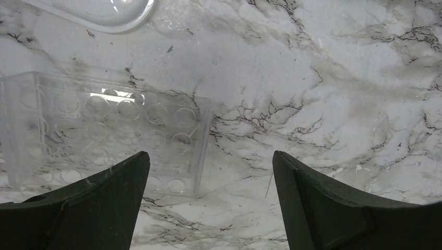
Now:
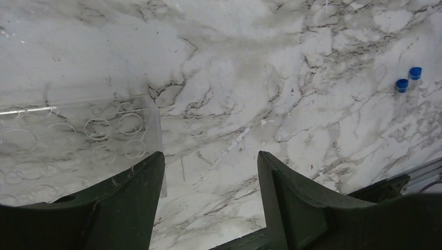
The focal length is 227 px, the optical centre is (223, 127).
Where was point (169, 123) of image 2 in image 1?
[274, 139]
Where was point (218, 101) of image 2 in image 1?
[323, 133]
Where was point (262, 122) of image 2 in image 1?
[358, 167]
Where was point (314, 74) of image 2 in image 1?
[430, 135]
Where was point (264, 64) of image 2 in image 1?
[379, 111]
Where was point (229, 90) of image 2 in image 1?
[337, 126]
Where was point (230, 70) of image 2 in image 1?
[344, 107]
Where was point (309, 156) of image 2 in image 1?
hidden
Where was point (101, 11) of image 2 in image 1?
[260, 34]
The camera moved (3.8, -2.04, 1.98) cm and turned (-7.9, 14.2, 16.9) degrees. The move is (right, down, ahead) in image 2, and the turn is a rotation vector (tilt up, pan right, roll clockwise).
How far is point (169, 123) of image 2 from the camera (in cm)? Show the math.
Same point in image 1: (274, 139)
Lens distortion: small
Without the rotation = (274, 139) rotated by (7.9, -14.2, -16.9) degrees = (214, 101)
Disparity in x = 214 − 169 = 45 px
Pixels from centre = 214 − 223 = -9 px
Depth = (focal length × move right − pixels from centre × move ahead) / disparity = (227 × 3.8 − (-9) × 1.98) / 45 = (862.6 − (-17.82)) / 45 = 880.42 / 45 = 19.6 cm
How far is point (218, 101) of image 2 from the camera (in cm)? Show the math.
Same point in image 1: (323, 133)
Lens distortion: small
Without the rotation = (323, 133) rotated by (7.9, -14.2, -16.9) degrees = (256, 83)
Disparity in x = 256 − 218 = 38 px
Pixels from centre = 256 − 223 = 33 px
Depth = (focal length × move right − pixels from centre × move ahead) / disparity = (227 × 3.8 − 33 × 1.98) / 38 = (862.6 − 65.34) / 38 = 797.26 / 38 = 21.0 cm
